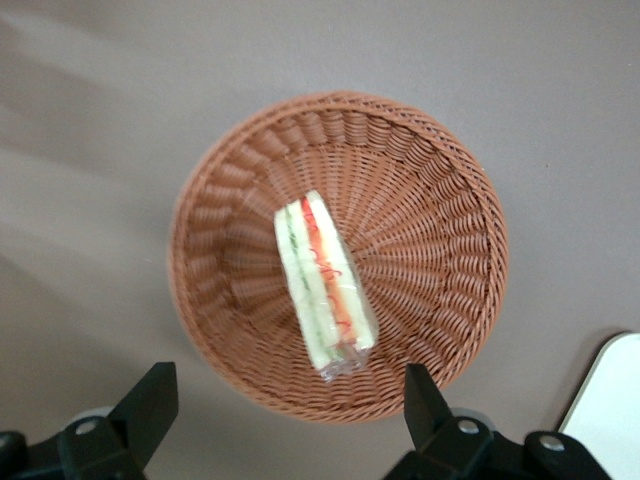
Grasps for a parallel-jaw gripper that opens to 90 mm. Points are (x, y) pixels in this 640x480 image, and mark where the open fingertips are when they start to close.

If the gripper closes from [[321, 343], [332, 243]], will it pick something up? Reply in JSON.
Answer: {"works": false, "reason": "finger_hits_object"}

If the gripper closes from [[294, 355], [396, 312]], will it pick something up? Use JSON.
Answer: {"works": true}

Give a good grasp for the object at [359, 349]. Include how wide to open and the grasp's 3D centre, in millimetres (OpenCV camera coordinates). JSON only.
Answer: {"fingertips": [[282, 318], [372, 269]], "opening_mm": 80, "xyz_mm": [3, 38, 298]}

